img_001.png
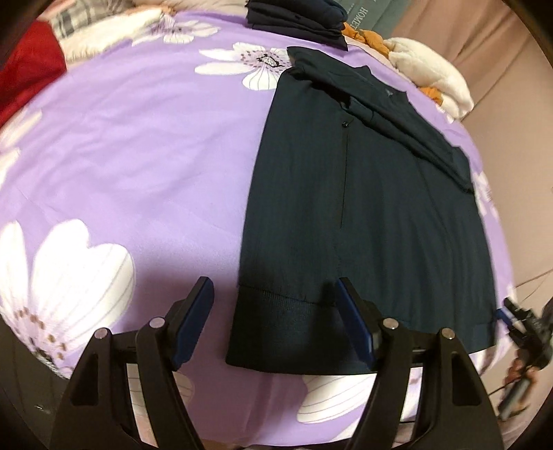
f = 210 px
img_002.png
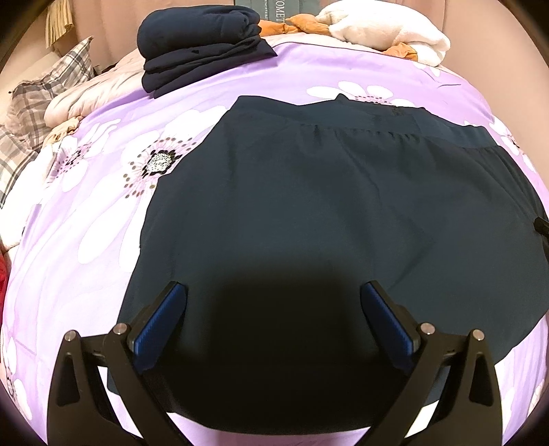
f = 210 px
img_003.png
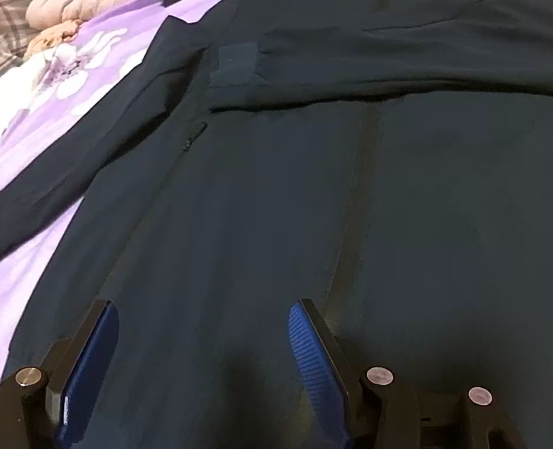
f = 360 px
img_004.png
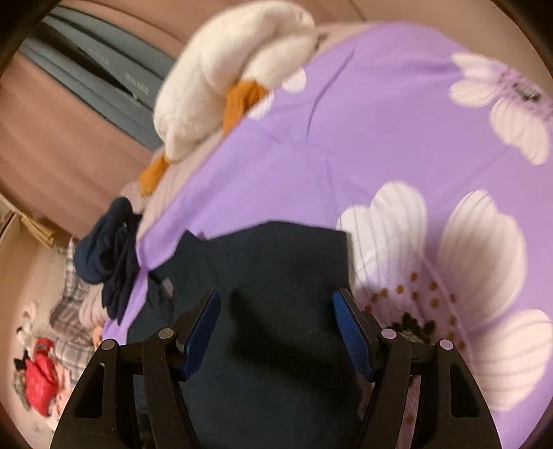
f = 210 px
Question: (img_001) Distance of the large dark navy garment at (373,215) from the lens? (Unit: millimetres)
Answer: Along the camera's viewing axis, the large dark navy garment at (373,215) is 183 mm out.

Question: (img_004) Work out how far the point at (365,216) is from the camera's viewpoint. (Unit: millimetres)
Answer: From the lens, the point at (365,216) is about 177 mm away.

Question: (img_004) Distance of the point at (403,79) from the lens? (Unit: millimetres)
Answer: The camera's distance to the point at (403,79) comes out to 187 mm.

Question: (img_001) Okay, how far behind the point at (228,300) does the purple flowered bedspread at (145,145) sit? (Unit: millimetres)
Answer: Measured from the camera, the purple flowered bedspread at (145,145) sits behind the point at (228,300) by 28 mm.

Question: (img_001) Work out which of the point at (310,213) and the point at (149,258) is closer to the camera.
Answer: Of the point at (310,213) and the point at (149,258), the one in front from the camera's view is the point at (149,258).

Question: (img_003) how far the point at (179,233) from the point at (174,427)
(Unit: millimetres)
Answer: From the point at (179,233) to the point at (174,427) it is 136 mm.

